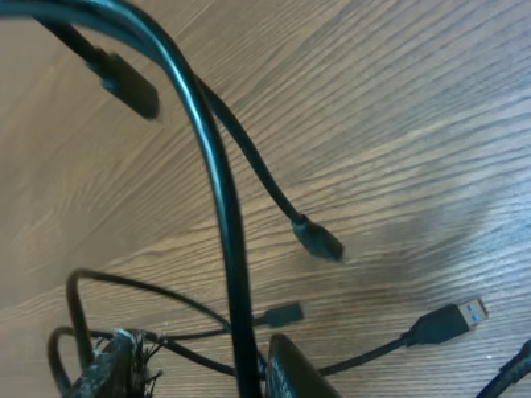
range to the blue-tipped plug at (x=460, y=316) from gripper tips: 21.6 cm
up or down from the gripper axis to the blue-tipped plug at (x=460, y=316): down
